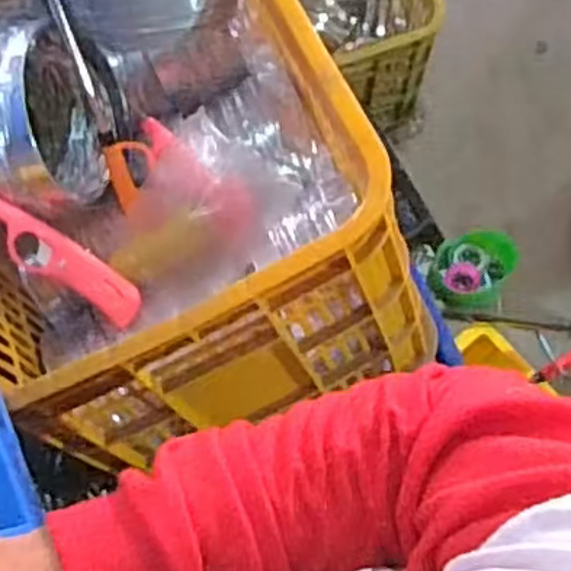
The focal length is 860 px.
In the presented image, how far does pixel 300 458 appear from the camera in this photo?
0.420 m

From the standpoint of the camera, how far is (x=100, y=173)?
0.801m

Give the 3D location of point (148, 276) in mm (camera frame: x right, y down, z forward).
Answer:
(-118, -7, 748)

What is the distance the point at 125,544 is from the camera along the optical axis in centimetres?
38.9

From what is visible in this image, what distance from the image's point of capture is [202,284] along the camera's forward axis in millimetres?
741

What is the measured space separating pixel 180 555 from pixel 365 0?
1.310m

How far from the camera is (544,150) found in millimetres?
1637

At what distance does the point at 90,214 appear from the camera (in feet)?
2.611

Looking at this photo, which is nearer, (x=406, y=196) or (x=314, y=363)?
(x=314, y=363)

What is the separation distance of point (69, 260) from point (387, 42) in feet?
2.885

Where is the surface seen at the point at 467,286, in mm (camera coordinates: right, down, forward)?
(269, 3, 1269)

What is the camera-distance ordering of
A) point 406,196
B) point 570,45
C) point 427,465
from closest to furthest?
point 427,465 → point 406,196 → point 570,45

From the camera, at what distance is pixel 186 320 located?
0.600m

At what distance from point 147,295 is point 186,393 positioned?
0.306 ft

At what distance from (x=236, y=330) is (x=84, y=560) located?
0.950 ft

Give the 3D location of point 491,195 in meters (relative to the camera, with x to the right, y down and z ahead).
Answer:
(0.389, -0.169, 1.626)

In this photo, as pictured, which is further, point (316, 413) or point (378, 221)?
point (378, 221)

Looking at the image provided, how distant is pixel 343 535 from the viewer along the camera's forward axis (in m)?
0.416

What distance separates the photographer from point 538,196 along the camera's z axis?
159.3cm

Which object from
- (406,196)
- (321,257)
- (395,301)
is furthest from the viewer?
(406,196)

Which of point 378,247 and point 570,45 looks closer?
point 378,247

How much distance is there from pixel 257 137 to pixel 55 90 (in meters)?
0.196

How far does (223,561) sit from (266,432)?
0.222ft
